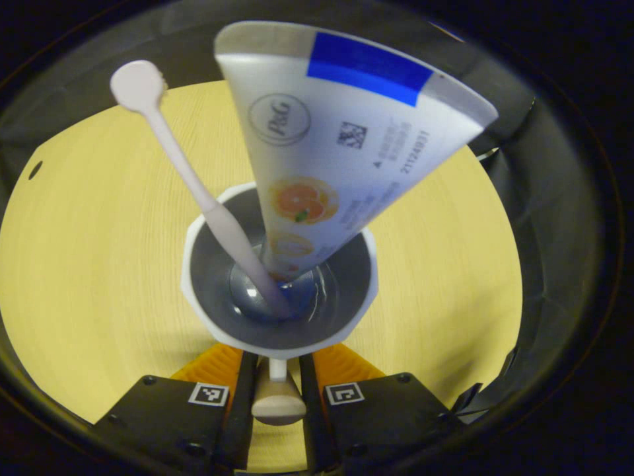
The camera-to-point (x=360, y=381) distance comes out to 0.074 metres.
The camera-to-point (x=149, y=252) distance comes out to 0.166 metres.
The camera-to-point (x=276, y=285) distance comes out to 0.113 metres.
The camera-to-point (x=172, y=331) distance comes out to 0.148 metres.
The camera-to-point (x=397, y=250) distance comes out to 0.242 metres.
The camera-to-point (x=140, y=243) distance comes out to 0.165 metres.
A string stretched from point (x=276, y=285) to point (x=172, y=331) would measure 0.139 metres.
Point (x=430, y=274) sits 0.246 metres from the camera.
